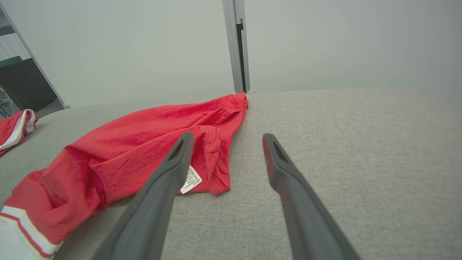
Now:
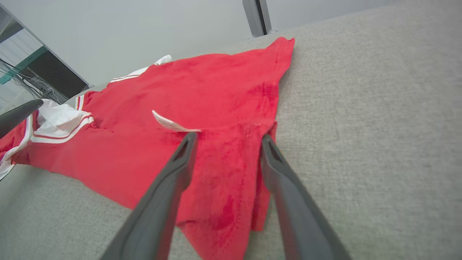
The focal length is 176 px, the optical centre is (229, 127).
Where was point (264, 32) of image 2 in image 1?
[244, 91]
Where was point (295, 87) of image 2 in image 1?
[274, 126]
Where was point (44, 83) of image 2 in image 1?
[5, 92]
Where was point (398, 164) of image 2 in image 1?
[329, 166]
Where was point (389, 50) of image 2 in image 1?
[326, 113]
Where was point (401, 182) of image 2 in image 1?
[330, 174]
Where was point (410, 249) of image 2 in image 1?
[335, 202]
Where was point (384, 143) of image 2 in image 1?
[322, 157]
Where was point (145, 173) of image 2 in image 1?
hidden
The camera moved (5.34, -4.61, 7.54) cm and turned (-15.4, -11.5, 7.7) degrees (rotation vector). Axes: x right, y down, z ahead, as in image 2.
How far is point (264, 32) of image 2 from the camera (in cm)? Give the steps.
Same point in image 1: (244, 91)
Lens distortion: small
With the camera's turn undone = (244, 91) rotated by (15.4, 11.5, -7.7) degrees = (275, 30)
Disparity in x = 275 - 264 = 11 px
Pixels from centre = 275 - 229 = 46 px
Depth = (focal length * move right - pixels from centre * move ahead) / disparity = (176 * 5.34 - 46 * 7.54) / 11 = (939.84 - 346.84) / 11 = 593 / 11 = 53.9 cm
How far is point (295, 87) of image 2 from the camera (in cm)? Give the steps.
Same point in image 1: (274, 126)
Lens distortion: small
With the camera's turn undone = (274, 126) rotated by (15.4, 11.5, -7.7) degrees = (313, 66)
Disparity in y = 66 - 87 = -21 px
Pixels from centre = 66 - 127 = -61 px
Depth = (focal length * move down - pixels from centre * move ahead) / disparity = (176 * (-4.61) - (-61) * 7.54) / (-21) = (-811.36 - (-459.94)) / (-21) = -351.42 / (-21) = 16.7 cm
